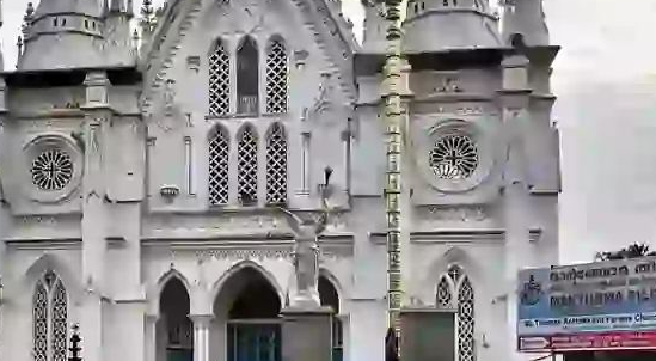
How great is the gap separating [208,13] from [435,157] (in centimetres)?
603

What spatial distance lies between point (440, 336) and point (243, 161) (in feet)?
53.9

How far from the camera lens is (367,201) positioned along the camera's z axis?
32.1m

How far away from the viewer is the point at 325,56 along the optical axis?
109 feet

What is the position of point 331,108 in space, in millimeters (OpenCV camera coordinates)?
(77, -1576, 32937)

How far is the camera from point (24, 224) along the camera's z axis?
33.6 m

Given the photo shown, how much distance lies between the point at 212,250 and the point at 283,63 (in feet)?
14.6

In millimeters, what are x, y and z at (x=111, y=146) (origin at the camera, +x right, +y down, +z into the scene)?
(-4810, -752, 33332)

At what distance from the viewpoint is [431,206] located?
32.7 meters

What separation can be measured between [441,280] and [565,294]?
55.8 ft

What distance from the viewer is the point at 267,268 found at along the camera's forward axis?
3274 centimetres

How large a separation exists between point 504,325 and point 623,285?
17105 mm

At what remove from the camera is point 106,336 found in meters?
32.5

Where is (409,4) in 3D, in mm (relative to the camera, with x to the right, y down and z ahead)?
(1828, -3974, 34117)

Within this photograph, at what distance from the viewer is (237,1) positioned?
3387cm

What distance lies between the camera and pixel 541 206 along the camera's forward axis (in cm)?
3199

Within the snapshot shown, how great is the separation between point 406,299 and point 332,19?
6374 millimetres

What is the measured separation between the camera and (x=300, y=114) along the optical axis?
33.0 m
